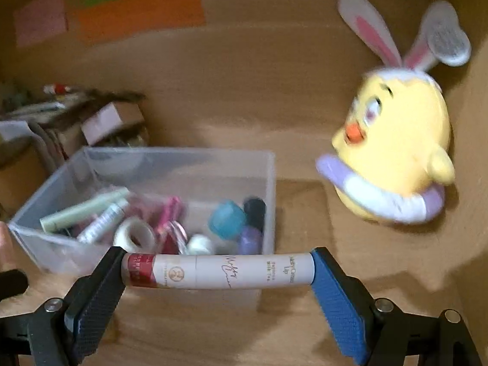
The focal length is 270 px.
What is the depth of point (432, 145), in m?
0.18
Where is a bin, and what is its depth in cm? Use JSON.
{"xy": [153, 159], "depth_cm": 32.3}
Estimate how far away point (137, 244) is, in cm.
24.4
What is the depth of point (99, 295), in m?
0.08
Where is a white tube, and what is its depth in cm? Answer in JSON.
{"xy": [217, 270], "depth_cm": 10.8}
